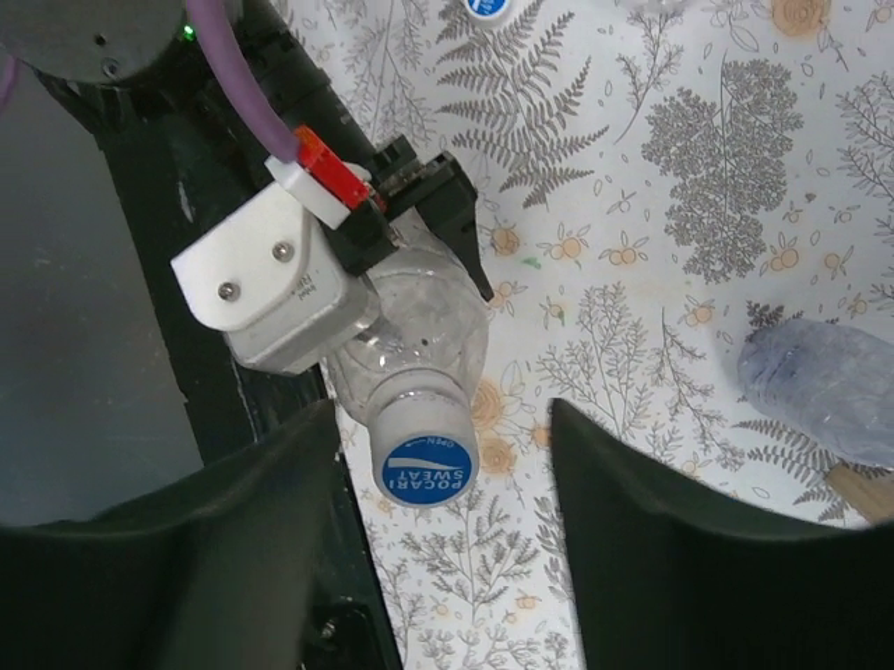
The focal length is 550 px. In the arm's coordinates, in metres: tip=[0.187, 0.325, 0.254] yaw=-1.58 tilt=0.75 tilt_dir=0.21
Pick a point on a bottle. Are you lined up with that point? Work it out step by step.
Bottle: pixel (820, 377)
Where the gripper would land, going straight down: (442, 411)
Gap right in the image ≈ 0.153 m
Gap up in the image ≈ -0.014 m, after correcting for the viewing angle (in raw pixels, the point is above the landing spot)
Image right, in the arm's axes = (cos(yaw), sin(yaw)) = (cos(-1.58), sin(-1.58)) = (-0.009, -1.000)
Image up, in the arm's axes = (-sin(yaw), cos(yaw)) = (1.000, -0.009)
Move = gap right · image right + gap up · image up = 0.153 · (-0.009, -1.000) + (-0.014) · (1.000, -0.009) = (-0.015, -0.153) m
Goal = tip + move = (0.187, 0.325) + (-0.015, -0.153) = (0.172, 0.172) m
Distance to move = √((-0.015)² + (-0.153)²) = 0.154 m
Lined up (within 0.02 m)? 0.154 ≥ 0.02, so no
